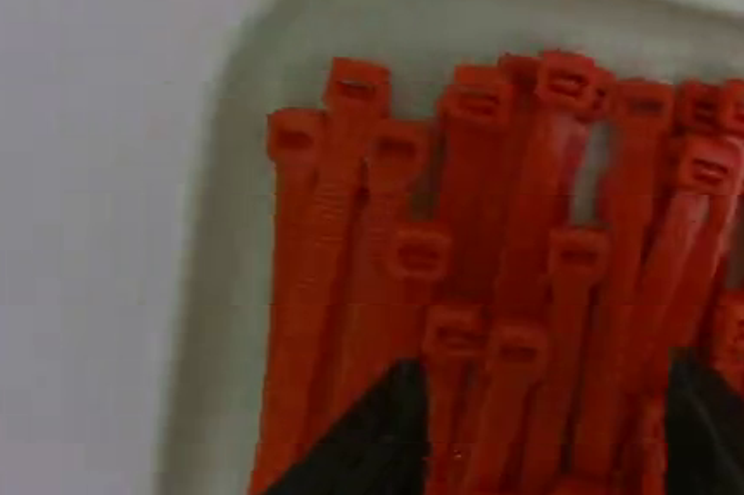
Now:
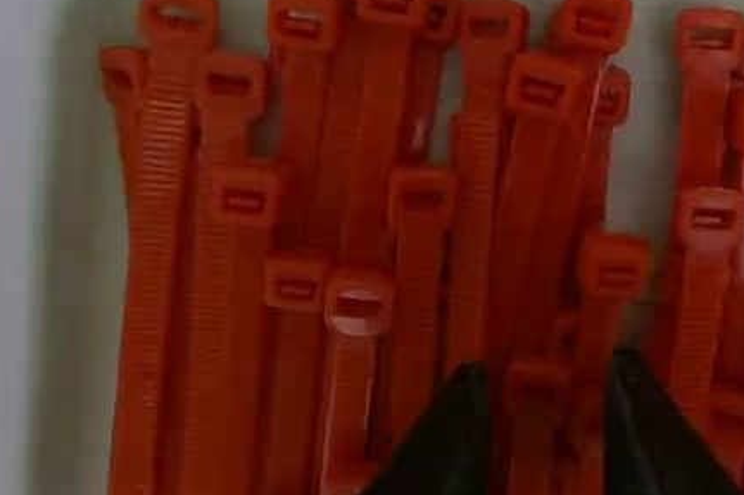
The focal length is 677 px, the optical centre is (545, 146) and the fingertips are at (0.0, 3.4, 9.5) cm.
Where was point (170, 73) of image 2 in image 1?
[345, 137]
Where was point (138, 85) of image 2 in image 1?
[317, 148]
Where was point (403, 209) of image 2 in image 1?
[561, 268]
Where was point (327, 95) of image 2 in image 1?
[485, 162]
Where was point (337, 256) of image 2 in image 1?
[490, 308]
